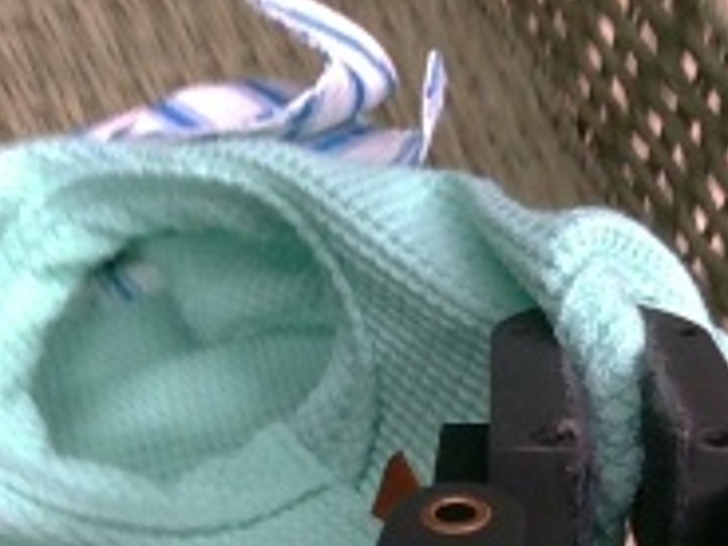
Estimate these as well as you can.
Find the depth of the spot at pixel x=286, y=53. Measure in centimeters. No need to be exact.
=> 23cm
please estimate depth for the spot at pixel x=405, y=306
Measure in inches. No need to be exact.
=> 5in
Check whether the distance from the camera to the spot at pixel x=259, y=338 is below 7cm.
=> No
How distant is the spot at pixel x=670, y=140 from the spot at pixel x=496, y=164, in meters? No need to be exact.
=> 0.05m
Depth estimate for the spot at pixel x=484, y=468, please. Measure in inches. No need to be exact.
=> 3in
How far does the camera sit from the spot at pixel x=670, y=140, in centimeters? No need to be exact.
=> 18cm
